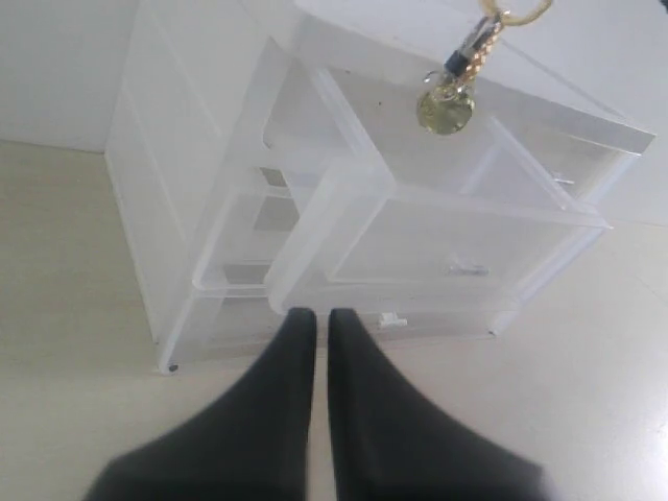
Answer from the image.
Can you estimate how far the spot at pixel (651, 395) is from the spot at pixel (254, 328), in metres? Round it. Close to 0.46 metres.
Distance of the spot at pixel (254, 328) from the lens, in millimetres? The camera is 362 millimetres from the spot at pixel (254, 328).
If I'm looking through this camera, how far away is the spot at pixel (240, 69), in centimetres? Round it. It's 26 centimetres away.
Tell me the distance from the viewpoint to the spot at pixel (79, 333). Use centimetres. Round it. That's 34 centimetres.
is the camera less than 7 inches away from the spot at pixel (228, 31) no
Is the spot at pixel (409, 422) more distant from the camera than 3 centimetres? yes
